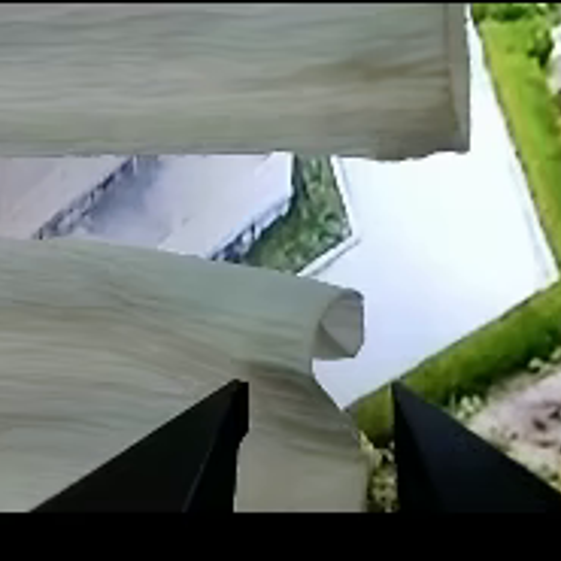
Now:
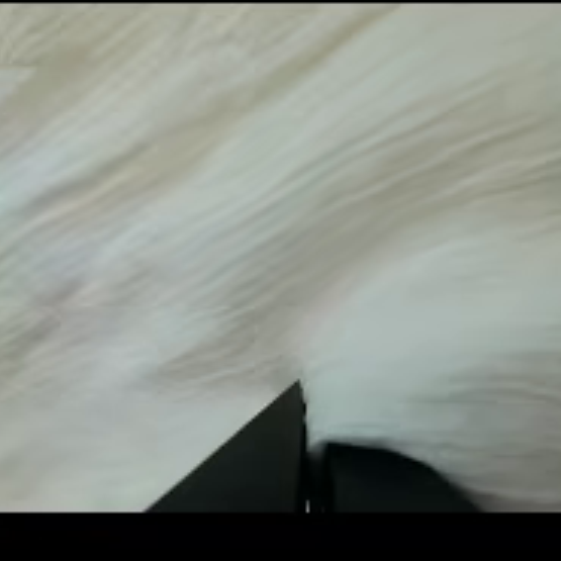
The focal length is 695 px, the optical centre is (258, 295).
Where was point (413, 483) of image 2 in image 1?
on the gripper
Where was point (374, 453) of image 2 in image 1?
on the gripper
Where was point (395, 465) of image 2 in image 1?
on the gripper
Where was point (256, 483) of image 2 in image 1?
on the gripper
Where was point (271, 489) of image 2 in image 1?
on the gripper
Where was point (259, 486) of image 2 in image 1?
on the gripper
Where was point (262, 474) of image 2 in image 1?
on the gripper
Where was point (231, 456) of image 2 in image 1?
on the gripper
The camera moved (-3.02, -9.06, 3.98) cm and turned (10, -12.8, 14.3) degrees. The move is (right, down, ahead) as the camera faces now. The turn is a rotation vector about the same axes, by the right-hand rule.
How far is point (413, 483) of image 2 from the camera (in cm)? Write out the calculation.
Match in image 1: it moves with the camera, so can't triangulate
Depth by eye ~ 11.2 cm
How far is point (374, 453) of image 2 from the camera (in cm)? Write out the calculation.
Match in image 1: it moves with the camera, so can't triangulate
Depth by eye ~ 12.5 cm
